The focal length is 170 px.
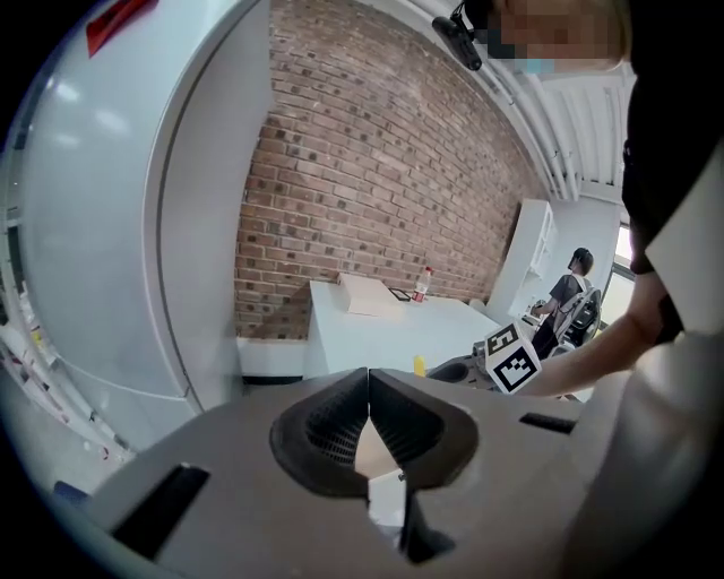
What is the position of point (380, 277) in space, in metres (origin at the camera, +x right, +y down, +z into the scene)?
(0.090, -0.059, 1.041)

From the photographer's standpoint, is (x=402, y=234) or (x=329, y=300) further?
(x=402, y=234)

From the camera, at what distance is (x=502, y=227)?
1390 mm

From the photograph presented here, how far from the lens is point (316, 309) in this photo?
24.64 inches

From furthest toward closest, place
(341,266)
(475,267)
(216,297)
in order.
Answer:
(475,267) → (341,266) → (216,297)

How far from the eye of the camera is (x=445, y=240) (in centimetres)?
113.5

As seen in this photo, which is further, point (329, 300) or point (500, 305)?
point (500, 305)

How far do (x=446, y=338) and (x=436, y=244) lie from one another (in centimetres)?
66.8

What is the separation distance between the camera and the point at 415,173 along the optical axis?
0.859 metres

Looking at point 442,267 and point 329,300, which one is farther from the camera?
point 442,267

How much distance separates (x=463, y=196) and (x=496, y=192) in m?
0.493

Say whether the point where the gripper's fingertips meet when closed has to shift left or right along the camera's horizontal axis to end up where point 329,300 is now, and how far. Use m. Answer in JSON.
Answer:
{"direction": "left", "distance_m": 0.165}

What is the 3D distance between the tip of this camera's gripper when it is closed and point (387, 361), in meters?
0.433

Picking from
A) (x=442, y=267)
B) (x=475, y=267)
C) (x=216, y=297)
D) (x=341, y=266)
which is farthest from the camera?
(x=475, y=267)

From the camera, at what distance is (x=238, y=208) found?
53.4cm

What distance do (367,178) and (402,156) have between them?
0.252m

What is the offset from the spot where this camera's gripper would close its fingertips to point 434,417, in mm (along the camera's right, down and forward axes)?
(17, -5, -59)

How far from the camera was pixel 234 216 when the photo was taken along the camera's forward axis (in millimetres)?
519

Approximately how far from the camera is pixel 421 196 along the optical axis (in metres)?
0.929

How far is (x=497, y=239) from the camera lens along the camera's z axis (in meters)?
1.411

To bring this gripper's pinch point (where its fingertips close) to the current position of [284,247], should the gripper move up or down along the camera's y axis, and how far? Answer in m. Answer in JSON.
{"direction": "up", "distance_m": 0.244}

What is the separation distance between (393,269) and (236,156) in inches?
36.72

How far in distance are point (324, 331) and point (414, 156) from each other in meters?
1.017

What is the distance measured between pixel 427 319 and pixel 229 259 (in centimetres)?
93.2

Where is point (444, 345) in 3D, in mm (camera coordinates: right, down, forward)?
(333, 250, 673)

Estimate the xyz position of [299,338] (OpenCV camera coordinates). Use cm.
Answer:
(-40.8, 31.6, 98.2)

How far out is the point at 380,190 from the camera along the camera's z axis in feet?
2.716
